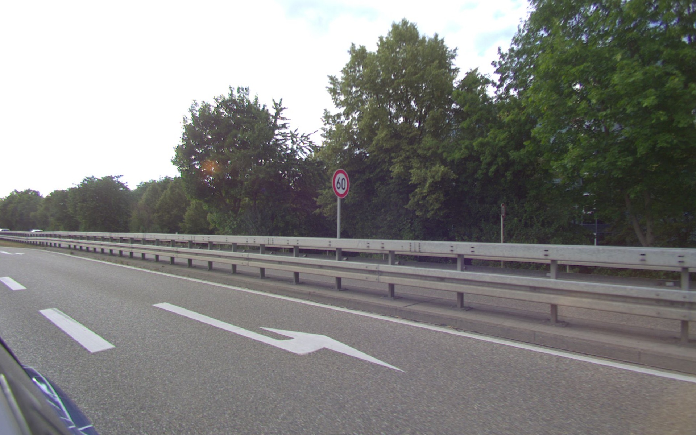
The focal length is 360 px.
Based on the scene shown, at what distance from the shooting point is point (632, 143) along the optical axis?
39.4 feet

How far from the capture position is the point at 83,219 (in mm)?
54776

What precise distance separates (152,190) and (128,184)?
27.1ft

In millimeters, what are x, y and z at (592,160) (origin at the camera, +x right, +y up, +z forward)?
(8581, 1870, 12440)

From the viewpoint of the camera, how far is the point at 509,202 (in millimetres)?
17134

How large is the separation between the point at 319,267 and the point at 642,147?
12184 mm

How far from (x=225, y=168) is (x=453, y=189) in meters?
17.2

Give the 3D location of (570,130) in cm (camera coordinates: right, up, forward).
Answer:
(822, 302, 1306)

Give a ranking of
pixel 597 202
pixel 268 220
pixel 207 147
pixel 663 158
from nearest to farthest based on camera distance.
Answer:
pixel 663 158
pixel 597 202
pixel 268 220
pixel 207 147

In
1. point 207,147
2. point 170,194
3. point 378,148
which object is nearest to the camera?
point 378,148

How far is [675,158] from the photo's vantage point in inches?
503

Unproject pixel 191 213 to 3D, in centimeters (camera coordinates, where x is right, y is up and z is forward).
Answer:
(-2408, 43, 5783)

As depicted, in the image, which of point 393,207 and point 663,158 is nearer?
point 663,158

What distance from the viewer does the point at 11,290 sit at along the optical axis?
859cm

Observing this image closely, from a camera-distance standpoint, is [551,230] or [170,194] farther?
[170,194]

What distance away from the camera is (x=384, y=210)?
2162cm

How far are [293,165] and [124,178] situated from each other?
161 ft

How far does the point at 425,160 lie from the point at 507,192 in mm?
4228

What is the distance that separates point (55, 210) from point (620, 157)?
278ft

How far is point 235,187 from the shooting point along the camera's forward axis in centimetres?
2812

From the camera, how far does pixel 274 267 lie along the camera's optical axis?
8.21m

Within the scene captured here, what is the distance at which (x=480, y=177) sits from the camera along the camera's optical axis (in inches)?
634
